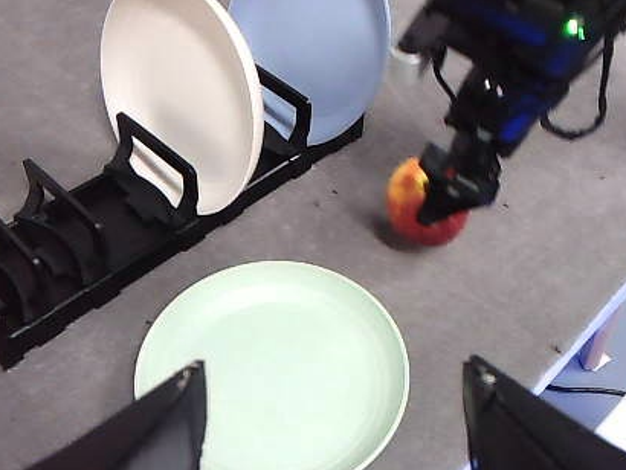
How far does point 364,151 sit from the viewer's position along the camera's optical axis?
704mm

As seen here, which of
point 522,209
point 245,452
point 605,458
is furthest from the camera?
point 522,209

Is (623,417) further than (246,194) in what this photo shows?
No

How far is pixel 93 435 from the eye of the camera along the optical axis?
0.100 m

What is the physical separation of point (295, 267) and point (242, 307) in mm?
54

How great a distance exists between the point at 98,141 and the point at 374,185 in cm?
28.0

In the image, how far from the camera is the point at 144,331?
0.558 metres

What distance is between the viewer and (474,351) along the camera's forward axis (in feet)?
1.812

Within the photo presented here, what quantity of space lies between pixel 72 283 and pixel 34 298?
33 mm

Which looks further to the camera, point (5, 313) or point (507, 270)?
point (507, 270)

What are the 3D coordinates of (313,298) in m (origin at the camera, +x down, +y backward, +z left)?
(0.052, -0.566, -0.001)

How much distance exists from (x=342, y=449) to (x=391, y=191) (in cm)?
21.0

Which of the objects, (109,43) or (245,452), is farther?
(109,43)

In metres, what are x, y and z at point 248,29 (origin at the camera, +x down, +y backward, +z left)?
(-0.206, -0.701, 0.065)

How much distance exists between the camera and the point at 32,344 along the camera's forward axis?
54.1 centimetres

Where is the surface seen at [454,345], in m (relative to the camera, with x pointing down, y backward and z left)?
(0.090, -0.555, -0.114)

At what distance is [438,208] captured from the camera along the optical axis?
0.545 m

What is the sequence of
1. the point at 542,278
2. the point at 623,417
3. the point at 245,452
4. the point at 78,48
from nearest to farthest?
the point at 245,452 → the point at 623,417 → the point at 542,278 → the point at 78,48

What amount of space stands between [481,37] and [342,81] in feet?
0.730

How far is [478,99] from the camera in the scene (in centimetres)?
48.5

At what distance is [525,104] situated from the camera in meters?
0.473

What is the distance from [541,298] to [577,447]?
0.521 m

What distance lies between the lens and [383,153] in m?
0.705
